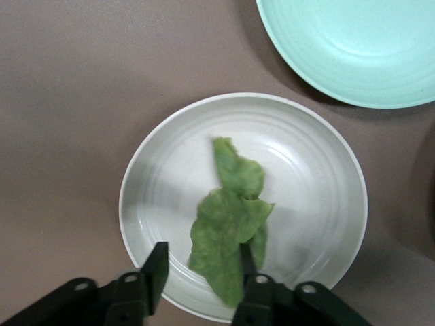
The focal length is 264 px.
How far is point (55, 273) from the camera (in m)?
0.250
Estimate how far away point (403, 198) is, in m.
0.227
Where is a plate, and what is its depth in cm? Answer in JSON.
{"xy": [309, 184], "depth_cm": 21.8}
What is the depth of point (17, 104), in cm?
21.6
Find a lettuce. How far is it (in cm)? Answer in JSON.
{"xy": [228, 218], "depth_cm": 20.9}
